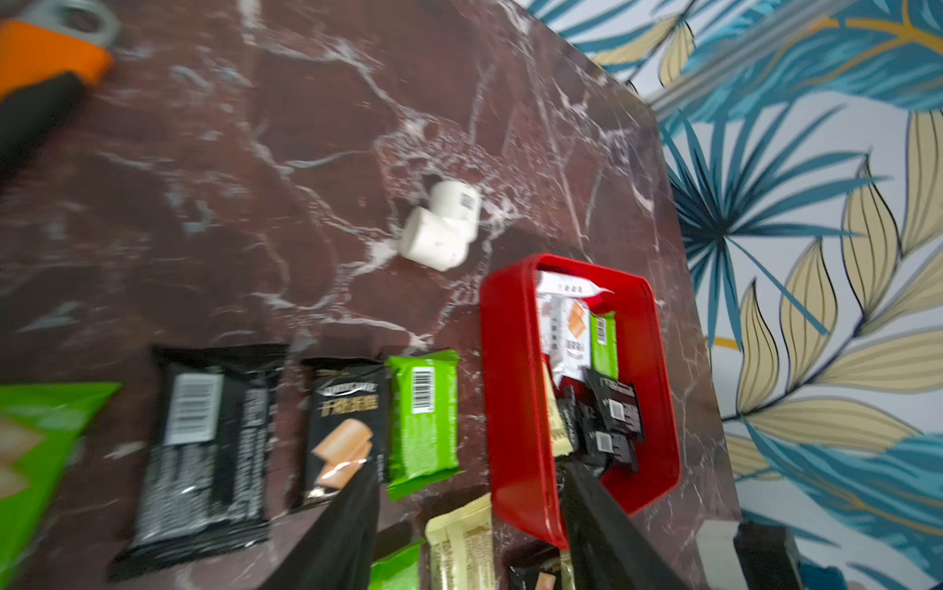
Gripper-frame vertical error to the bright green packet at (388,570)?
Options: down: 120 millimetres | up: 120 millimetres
down: 120 millimetres
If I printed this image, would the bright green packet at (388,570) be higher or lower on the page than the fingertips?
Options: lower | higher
lower
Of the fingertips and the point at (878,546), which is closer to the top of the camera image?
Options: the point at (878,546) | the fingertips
the fingertips
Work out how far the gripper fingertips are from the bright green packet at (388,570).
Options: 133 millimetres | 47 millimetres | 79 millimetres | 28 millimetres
133 millimetres
